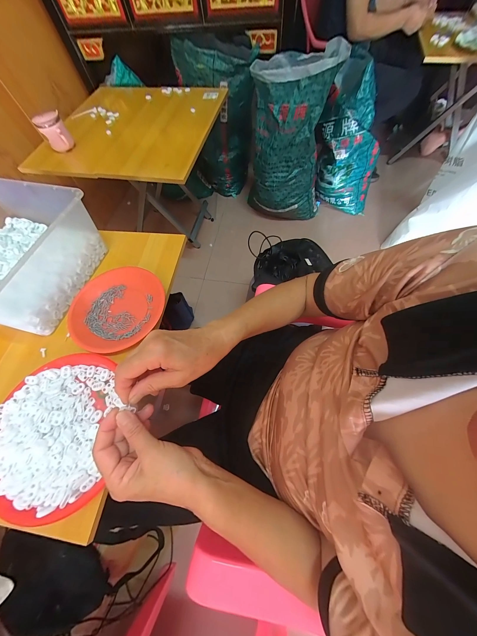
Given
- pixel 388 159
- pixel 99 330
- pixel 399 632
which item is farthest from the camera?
pixel 388 159

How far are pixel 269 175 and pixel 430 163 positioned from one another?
0.980 metres

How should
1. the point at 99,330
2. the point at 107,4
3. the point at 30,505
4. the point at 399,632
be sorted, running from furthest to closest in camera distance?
the point at 107,4 → the point at 99,330 → the point at 30,505 → the point at 399,632

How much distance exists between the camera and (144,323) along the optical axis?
17.82 inches

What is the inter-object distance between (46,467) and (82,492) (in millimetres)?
67

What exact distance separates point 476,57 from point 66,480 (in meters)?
1.598

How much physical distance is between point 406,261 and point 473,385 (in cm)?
12.7

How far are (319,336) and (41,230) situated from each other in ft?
2.207

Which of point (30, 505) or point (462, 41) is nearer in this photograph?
point (30, 505)

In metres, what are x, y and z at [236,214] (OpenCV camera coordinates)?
(-0.011, -0.571, 1.211)

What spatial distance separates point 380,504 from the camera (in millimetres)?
176

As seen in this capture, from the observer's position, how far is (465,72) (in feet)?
2.882

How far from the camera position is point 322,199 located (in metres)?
1.141

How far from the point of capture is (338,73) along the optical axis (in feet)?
2.351

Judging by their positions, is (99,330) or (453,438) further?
(99,330)

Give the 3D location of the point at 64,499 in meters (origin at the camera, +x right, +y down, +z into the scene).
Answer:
(-0.249, 0.259, 0.314)

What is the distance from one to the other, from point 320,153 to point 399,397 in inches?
50.57

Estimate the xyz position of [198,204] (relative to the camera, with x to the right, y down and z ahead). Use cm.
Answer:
(-21.2, -60.8, 117.3)

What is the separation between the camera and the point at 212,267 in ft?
3.682

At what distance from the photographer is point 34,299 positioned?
1.443 ft

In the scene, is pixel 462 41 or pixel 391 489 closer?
pixel 391 489

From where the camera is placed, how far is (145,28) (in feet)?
2.519

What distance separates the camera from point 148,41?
817mm
